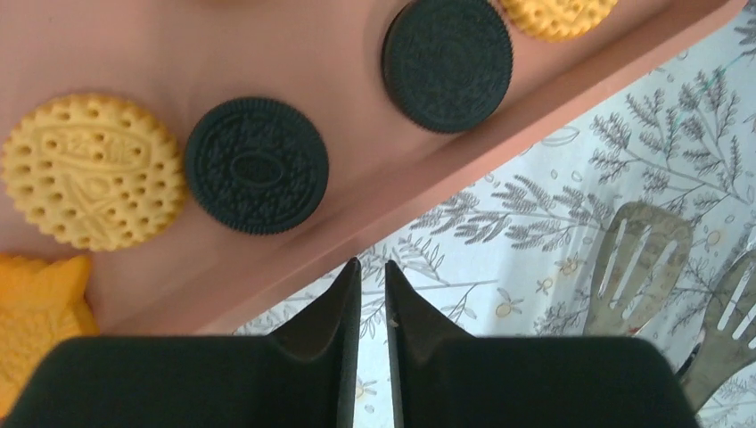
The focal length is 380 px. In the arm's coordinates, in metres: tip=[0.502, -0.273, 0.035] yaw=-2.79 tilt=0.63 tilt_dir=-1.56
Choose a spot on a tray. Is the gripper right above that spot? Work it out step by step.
Tray: at (176, 53)
Where the gripper would land: (362, 245)
Offset right in the picture ~ -0.066 m
Offset up in the picture ~ 0.079 m
Picture right, in the arm's axes = (cos(yaw), sin(yaw)) = (cos(-2.79), sin(-2.79)) = (-0.939, -0.344)
Picture up, in the arm's axes = (-sin(yaw), cos(yaw)) = (0.344, -0.939)
Move = offset right * picture right + offset up * picture up = -0.066 * (-0.939, -0.344) + 0.079 * (0.344, -0.939) = (0.089, -0.051) m
Goal = tip + move = (0.502, -0.273) + (0.089, -0.051) = (0.591, -0.324) m
Distance to move = sqrt(0.089**2 + (-0.051)**2) = 0.103 m
Lined up (within 0.02 m)? 0.103 >= 0.02, so no
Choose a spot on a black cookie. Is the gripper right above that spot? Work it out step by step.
Black cookie: at (256, 167)
Where the gripper would land: (362, 245)
Offset right in the picture ~ -0.041 m
Offset up in the picture ~ 0.039 m
Picture right, in the arm's axes = (cos(yaw), sin(yaw)) = (cos(-2.79), sin(-2.79)) = (-0.939, -0.344)
Picture up, in the arm's axes = (-sin(yaw), cos(yaw)) = (0.344, -0.939)
Move = offset right * picture right + offset up * picture up = -0.041 * (-0.939, -0.344) + 0.039 * (0.344, -0.939) = (0.052, -0.023) m
Goal = tip + move = (0.502, -0.273) + (0.052, -0.023) = (0.554, -0.296) m
Distance to move = sqrt(0.052**2 + (-0.023)**2) = 0.057 m
Lined up (within 0.02 m)? 0.057 >= 0.02, so no
